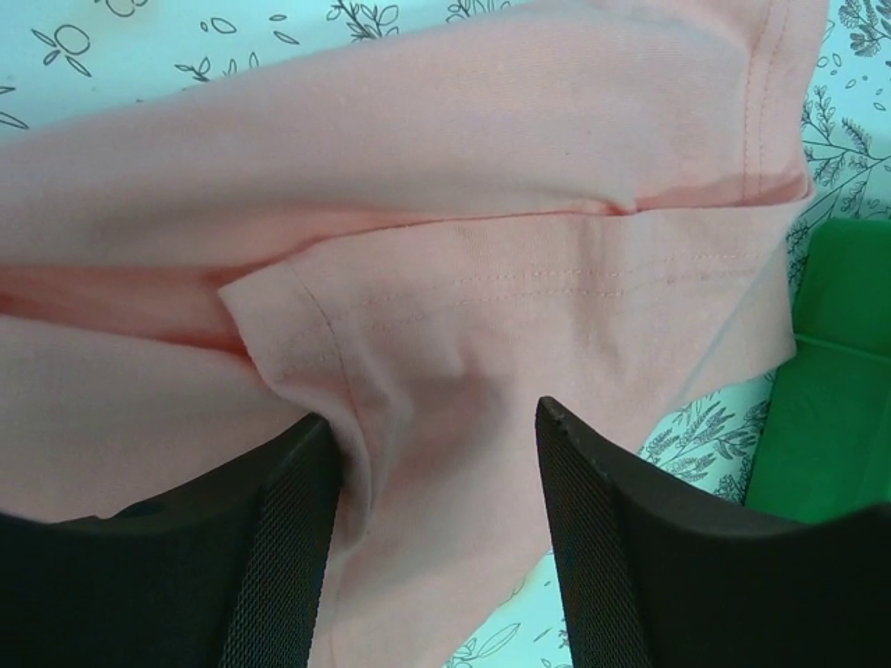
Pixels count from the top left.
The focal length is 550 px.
Q1. Determine if the green tray near x=822, y=466 is positioned left of the end effector.
a: No b: Yes
A1. a

Q2. Along the gripper's pointing direction, how far is the fingertip plane from the green tray near x=822, y=466?
A2. 2.3 centimeters

